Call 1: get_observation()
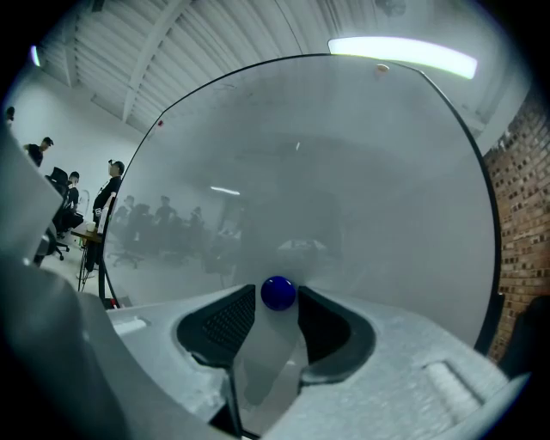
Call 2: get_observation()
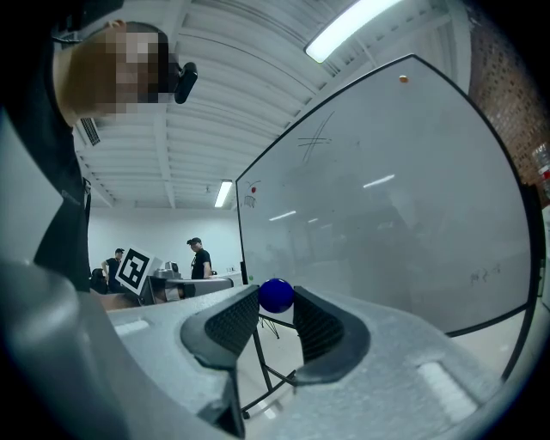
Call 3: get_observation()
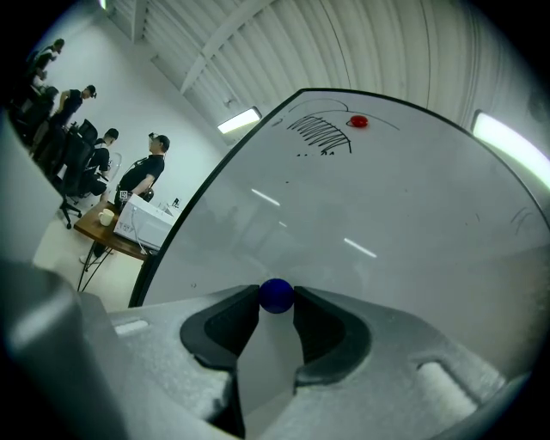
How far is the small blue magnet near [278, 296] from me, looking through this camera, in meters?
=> 0.097m.
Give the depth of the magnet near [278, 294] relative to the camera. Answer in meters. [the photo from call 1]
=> It's roughly 0.099m from the lens.
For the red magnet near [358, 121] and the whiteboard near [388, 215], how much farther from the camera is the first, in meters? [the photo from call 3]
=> It's 0.051m deeper.
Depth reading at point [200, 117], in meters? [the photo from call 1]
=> I'd estimate 0.244m.
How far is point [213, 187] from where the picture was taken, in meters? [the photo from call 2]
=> Depth: 2.997m.
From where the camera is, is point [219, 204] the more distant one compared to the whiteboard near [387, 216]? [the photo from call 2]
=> Yes.
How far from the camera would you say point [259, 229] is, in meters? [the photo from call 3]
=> Around 0.148m.
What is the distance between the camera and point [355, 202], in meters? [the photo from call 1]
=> About 0.105m from the camera.
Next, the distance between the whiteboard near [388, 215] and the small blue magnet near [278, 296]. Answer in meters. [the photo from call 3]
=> 0.128m
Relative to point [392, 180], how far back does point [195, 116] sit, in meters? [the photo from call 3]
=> The gap is 2.012m.
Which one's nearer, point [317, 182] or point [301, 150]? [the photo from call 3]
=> Point [317, 182] sits closer.
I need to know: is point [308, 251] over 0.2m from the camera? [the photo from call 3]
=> No.
